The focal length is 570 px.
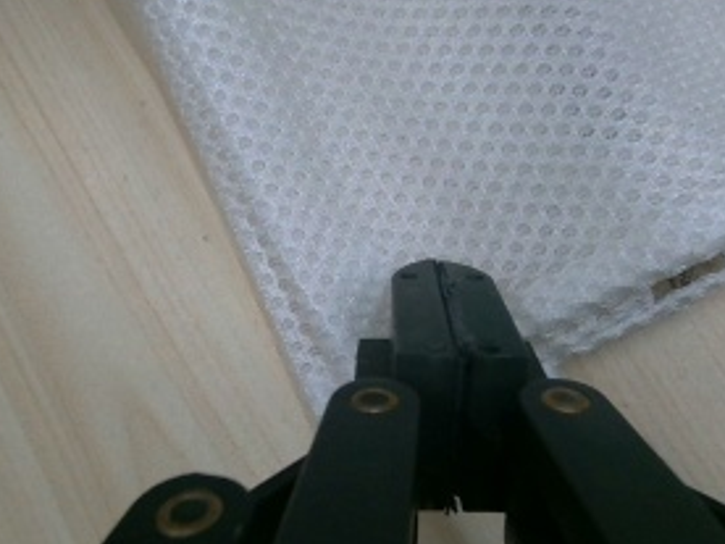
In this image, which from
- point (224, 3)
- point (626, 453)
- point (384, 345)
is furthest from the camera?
point (224, 3)

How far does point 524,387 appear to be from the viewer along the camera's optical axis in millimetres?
69

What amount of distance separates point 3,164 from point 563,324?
12.7 centimetres

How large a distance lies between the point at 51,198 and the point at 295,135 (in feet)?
0.209

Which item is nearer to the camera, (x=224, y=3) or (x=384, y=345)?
(x=384, y=345)

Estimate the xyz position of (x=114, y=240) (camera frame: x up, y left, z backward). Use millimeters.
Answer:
(7, 54, -128)

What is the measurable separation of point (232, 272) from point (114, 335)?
2.9 centimetres

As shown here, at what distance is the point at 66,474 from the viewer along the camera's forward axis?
0.120m

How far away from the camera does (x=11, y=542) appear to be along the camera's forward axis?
120 millimetres

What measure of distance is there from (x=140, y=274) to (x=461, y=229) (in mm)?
71

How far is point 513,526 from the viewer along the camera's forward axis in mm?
71

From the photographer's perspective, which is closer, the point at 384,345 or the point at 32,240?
the point at 384,345

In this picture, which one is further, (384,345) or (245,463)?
(245,463)

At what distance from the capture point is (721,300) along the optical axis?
0.110 metres

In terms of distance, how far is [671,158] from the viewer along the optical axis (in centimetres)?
9.8

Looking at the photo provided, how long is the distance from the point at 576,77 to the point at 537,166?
1.8 cm

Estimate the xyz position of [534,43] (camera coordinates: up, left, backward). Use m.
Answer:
(0.041, -0.031, -0.102)

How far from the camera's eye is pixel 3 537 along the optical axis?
12.0 cm

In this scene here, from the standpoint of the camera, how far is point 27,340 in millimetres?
126

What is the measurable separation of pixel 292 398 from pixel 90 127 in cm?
7.8

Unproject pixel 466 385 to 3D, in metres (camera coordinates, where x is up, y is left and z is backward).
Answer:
(-0.014, -0.013, -0.073)

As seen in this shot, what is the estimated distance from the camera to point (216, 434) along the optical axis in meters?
0.118

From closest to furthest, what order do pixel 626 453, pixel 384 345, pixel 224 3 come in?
pixel 626 453
pixel 384 345
pixel 224 3
